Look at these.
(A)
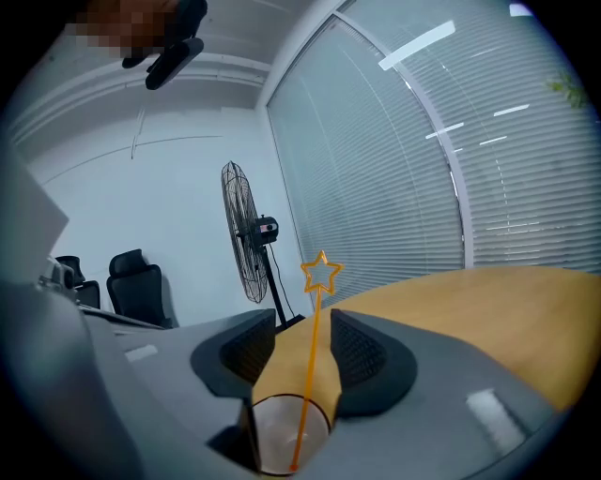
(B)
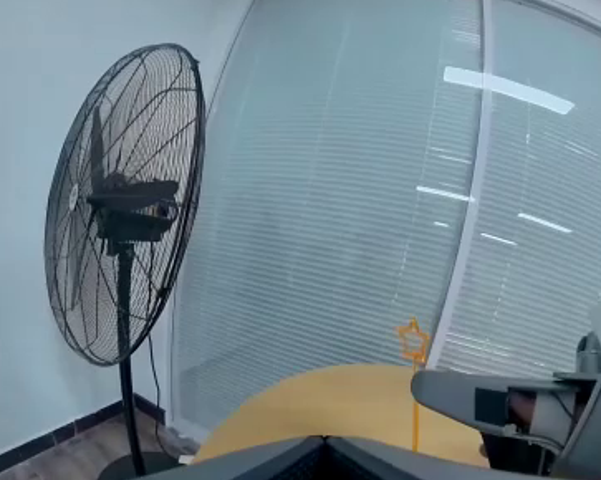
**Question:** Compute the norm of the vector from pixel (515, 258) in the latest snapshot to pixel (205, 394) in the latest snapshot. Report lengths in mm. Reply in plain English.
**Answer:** The segment joining pixel (515, 258) in the latest snapshot and pixel (205, 394) in the latest snapshot has a length of 1391 millimetres.

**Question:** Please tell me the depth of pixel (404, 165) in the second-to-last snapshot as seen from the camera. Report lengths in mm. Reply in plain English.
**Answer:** Seen from the camera, pixel (404, 165) in the second-to-last snapshot lies at a depth of 489 millimetres.

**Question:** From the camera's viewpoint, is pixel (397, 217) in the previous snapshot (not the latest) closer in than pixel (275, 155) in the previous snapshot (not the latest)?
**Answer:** yes

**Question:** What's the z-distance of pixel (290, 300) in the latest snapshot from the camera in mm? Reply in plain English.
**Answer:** In camera coordinates, pixel (290, 300) in the latest snapshot has a depth of 901 millimetres.

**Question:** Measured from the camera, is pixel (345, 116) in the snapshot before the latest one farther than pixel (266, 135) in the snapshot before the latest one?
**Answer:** no

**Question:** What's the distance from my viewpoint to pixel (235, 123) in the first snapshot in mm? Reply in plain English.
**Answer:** From the lens, pixel (235, 123) in the first snapshot is about 1286 millimetres away.

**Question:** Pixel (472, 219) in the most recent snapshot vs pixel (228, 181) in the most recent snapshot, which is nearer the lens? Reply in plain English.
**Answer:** Of pixel (472, 219) in the most recent snapshot and pixel (228, 181) in the most recent snapshot, nearest the camera position is pixel (472, 219) in the most recent snapshot.

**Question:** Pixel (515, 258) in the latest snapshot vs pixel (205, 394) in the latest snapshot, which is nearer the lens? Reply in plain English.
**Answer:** Between pixel (515, 258) in the latest snapshot and pixel (205, 394) in the latest snapshot, the lens is nearest to pixel (515, 258) in the latest snapshot.

